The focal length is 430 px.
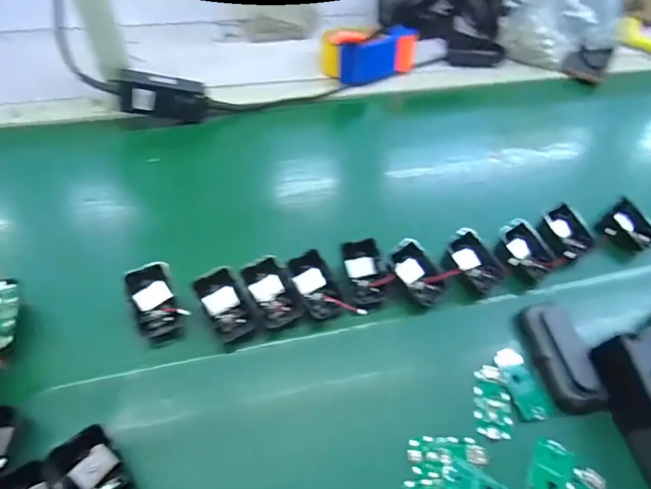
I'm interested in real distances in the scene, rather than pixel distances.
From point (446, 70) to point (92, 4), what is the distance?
1.794 feet

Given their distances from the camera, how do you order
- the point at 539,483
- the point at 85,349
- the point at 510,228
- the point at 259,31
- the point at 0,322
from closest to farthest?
1. the point at 539,483
2. the point at 0,322
3. the point at 510,228
4. the point at 259,31
5. the point at 85,349

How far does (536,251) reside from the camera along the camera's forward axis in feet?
1.654

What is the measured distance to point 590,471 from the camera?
376 millimetres

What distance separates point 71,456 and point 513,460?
14.16 inches

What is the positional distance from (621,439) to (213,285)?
15.91 inches

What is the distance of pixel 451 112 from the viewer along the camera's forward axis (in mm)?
935

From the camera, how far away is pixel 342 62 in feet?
2.272

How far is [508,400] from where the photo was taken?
0.405 m

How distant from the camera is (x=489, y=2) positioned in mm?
851

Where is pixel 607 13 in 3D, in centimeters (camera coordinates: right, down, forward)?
(46.4, -38.0, 70.7)

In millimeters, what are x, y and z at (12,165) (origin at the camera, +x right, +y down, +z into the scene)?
(-624, -156, 853)

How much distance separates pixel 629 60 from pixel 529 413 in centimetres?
79.5

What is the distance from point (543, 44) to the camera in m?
0.781

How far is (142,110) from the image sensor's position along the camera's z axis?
595 millimetres

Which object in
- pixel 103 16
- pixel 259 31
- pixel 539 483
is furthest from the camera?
pixel 259 31

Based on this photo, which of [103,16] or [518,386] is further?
[103,16]

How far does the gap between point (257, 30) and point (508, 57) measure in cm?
47.8

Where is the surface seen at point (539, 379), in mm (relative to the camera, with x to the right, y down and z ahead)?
(213, 134, 426)

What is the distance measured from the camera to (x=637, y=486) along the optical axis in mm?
373

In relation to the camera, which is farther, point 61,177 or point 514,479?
point 61,177

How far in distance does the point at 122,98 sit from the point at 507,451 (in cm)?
60.7

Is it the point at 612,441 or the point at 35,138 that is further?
the point at 35,138
